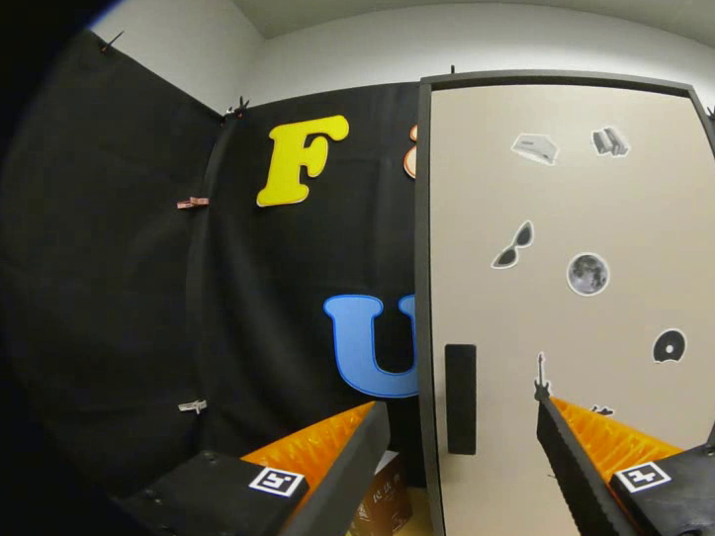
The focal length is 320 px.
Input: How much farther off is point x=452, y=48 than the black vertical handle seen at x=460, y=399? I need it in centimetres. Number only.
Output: 56.9
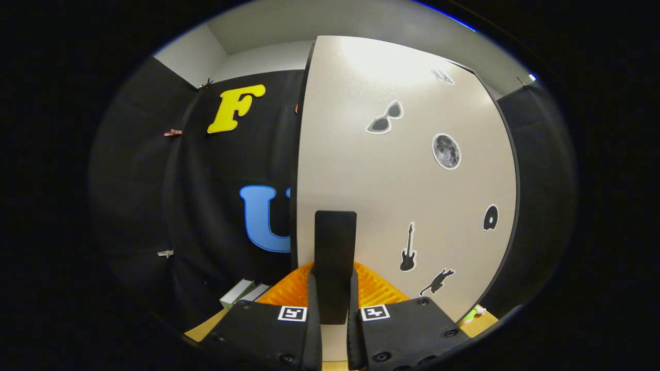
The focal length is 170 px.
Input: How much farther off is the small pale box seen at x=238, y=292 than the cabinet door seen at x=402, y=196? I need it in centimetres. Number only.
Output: 19.5
